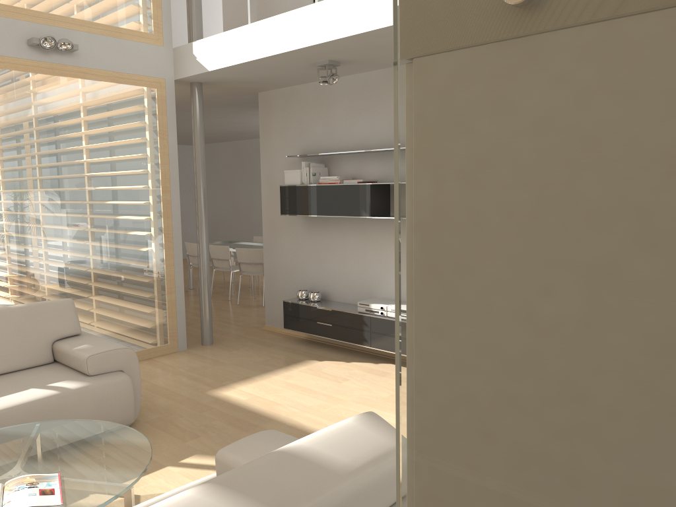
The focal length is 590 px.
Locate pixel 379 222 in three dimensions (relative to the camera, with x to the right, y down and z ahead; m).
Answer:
(0.40, -0.29, 5.56)

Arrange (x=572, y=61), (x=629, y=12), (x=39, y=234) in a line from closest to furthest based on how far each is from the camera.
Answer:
(x=629, y=12) → (x=572, y=61) → (x=39, y=234)

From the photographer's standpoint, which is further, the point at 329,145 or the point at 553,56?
the point at 329,145

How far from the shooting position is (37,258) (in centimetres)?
489

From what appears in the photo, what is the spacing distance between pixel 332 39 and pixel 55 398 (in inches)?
120

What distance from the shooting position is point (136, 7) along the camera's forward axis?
540cm

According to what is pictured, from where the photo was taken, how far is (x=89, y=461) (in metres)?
2.74

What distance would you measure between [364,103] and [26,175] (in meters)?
3.01

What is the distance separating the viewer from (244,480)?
5.20 feet

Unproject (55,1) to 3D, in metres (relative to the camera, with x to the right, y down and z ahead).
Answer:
(-2.35, -2.10, 4.87)

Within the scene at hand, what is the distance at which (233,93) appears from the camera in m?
6.58

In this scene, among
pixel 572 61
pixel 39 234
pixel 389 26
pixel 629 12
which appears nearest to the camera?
pixel 629 12

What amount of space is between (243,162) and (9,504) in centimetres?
1096

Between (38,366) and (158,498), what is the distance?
2.24 m

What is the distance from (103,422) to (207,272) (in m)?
2.98

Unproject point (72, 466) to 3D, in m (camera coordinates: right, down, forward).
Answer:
(-1.22, 0.98, 2.69)

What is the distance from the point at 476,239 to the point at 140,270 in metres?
5.60

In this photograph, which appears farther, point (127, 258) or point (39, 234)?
point (127, 258)

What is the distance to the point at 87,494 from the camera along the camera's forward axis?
2.44 metres

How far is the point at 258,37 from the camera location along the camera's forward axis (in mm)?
4842

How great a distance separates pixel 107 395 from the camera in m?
3.77

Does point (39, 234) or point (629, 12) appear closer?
point (629, 12)

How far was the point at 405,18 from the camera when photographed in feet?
1.22
